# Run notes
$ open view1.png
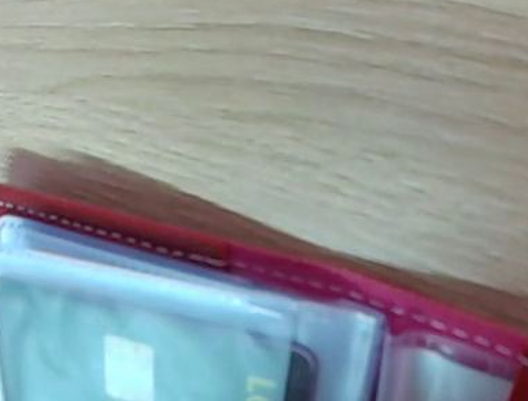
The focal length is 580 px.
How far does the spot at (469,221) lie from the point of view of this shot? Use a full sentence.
In camera coordinates, the spot at (469,221) has a depth of 0.067 metres.
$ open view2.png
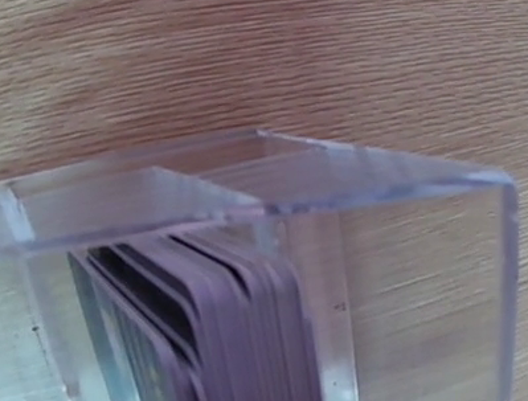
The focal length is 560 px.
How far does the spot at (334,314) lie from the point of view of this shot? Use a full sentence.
The spot at (334,314) sits 0.139 metres from the camera.
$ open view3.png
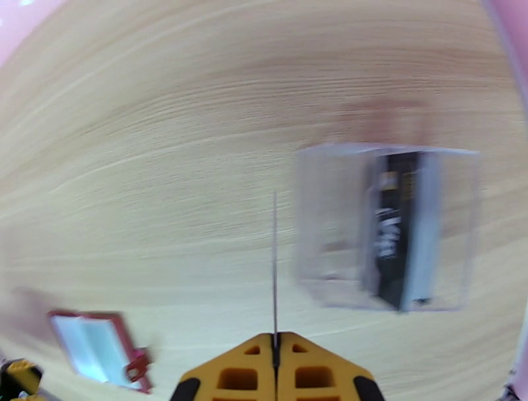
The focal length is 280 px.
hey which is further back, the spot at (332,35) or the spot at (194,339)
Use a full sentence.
Given the spot at (332,35) and the spot at (194,339), the farther one from the lens is the spot at (194,339).
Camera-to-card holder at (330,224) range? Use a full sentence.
The distance from the camera to the card holder at (330,224) is 0.210 metres.
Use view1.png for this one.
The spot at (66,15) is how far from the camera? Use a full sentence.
The distance between the camera and the spot at (66,15) comes out to 0.096 metres.
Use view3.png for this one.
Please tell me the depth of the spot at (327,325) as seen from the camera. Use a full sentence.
The spot at (327,325) lies at roughly 0.217 metres from the camera.
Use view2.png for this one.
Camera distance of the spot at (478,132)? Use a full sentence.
Relative to the camera, the spot at (478,132) sits at a depth of 0.136 metres.
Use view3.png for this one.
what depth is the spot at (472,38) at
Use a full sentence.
The distance between the lens and the spot at (472,38) is 0.177 metres.
